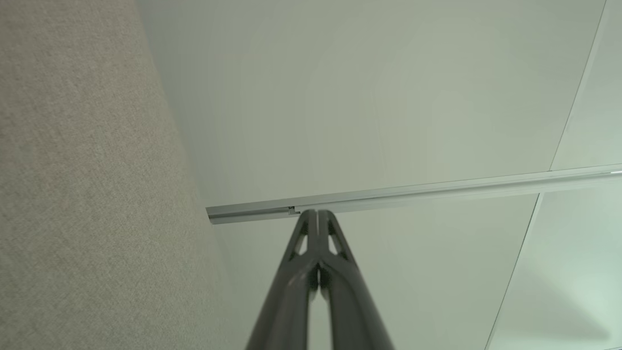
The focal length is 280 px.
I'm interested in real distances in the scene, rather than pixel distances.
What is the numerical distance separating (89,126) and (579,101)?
105.1 cm

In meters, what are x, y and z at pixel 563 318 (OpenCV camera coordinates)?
(1.200, 0.677, 1.161)

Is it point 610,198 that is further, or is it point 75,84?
point 610,198

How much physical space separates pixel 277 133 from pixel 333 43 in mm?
250

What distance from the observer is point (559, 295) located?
108.7cm

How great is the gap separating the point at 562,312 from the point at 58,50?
179.4cm

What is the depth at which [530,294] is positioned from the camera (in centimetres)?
106.9

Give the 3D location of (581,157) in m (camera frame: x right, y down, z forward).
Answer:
(0.835, -0.057, 0.794)

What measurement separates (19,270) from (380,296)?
1.047m

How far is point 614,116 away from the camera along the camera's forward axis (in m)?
0.738

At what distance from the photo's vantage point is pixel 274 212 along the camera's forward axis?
847mm

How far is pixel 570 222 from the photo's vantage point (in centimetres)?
91.4

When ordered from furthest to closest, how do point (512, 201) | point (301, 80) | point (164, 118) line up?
point (512, 201) > point (301, 80) > point (164, 118)

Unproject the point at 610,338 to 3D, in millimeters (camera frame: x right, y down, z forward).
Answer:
(1630, 882, 1273)

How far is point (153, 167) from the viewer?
0.317 meters

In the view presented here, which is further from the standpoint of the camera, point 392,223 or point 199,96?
point 392,223

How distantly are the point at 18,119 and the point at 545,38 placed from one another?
36.89 inches

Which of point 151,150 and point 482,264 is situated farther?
point 482,264

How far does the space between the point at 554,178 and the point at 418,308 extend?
2.199ft

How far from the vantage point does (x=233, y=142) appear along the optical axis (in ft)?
2.431

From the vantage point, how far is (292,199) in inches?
32.45

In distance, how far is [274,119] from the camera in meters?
0.722

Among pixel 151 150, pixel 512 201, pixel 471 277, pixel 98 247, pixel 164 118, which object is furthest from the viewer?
pixel 471 277
